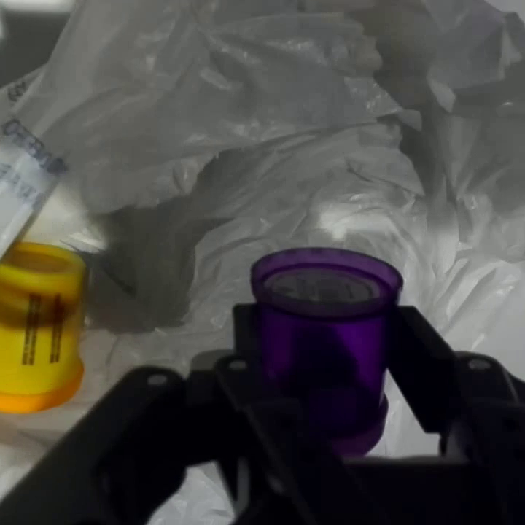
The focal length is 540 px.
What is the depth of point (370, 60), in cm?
20.8
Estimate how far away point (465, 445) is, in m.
0.102
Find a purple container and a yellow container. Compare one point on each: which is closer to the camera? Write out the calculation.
Purple container: at (326, 289), depth ≈ 17.2 cm
Yellow container: at (21, 369), depth ≈ 20.7 cm
Compare the depths: 17.2 < 20.7
Answer: purple container
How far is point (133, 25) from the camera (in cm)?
16.8
